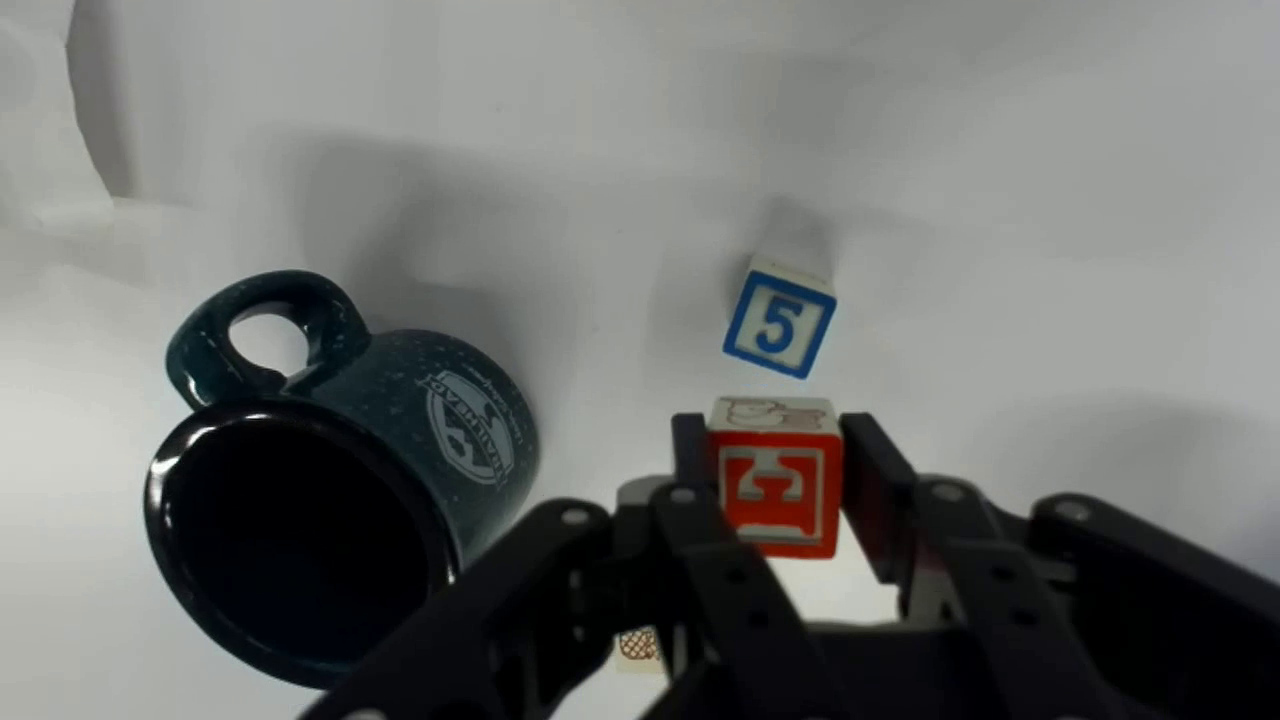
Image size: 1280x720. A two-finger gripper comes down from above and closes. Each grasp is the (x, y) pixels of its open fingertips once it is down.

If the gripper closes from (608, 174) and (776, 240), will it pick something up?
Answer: No

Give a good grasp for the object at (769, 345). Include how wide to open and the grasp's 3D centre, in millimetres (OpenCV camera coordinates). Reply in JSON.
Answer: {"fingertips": [[709, 284], [851, 329]], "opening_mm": 52, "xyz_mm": [48, -20, 257]}

